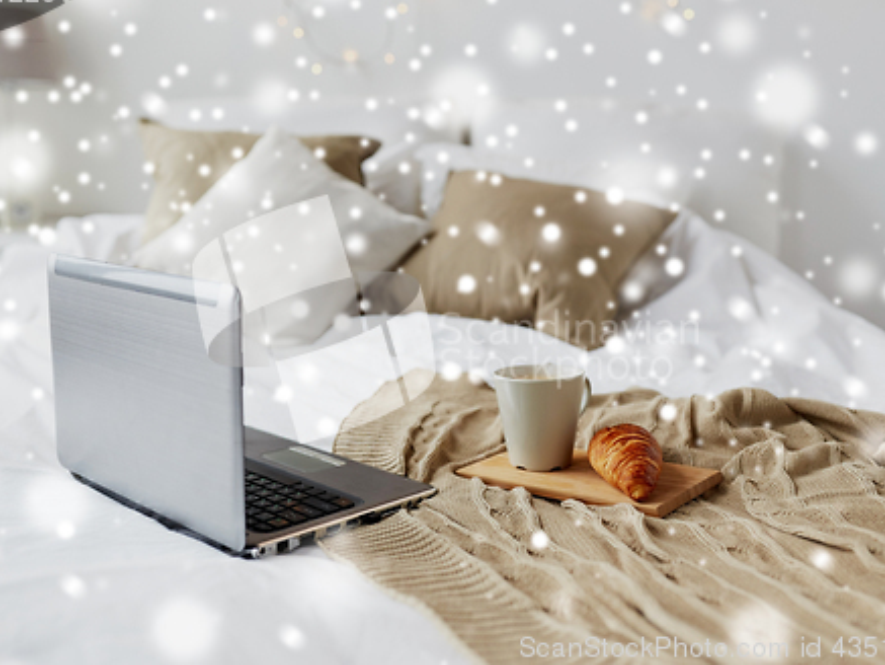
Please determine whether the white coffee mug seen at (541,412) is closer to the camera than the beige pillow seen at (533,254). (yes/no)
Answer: Yes.
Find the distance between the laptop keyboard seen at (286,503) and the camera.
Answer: 127.6 cm.
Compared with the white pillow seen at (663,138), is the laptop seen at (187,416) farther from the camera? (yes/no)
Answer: No.
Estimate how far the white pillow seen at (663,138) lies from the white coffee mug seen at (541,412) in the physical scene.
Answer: 127.5 cm.
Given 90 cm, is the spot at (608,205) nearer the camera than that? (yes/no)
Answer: No.
